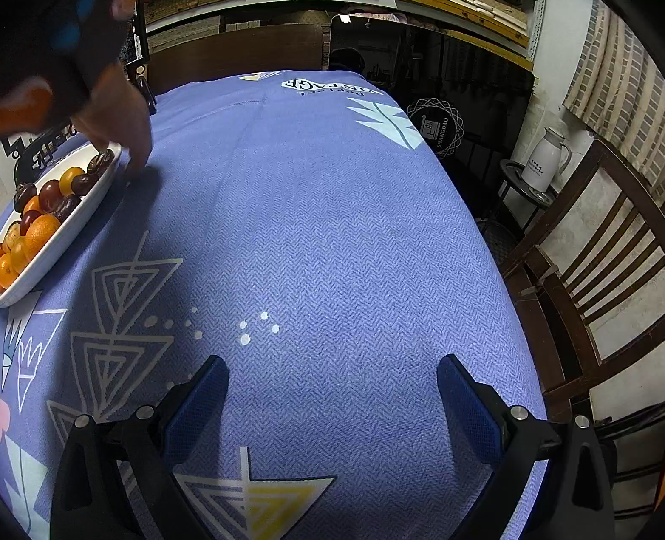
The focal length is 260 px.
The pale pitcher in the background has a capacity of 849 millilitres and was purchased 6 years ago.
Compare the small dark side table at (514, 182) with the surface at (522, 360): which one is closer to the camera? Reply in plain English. the surface at (522, 360)
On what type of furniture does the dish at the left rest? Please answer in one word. Table
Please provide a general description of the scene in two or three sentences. A table covered with a patterned blue cloth fills most of the view, and a white dish of round, fruit-like items in orange and dark tones sits at its left side, with a hand near it. Two dark gripper fingers with blue pads extend into the lower part of the image. In the background there are a wooden chair with a slatted back, a dark glossy panel, a pale pitcher and a patterned curtain.
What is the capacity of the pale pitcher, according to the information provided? The pale pitcher has a capacity of 849 millilitres.
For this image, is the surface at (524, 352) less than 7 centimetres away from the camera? No.
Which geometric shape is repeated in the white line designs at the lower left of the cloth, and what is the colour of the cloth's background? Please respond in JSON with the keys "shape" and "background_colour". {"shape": "triangle", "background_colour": "blue"}
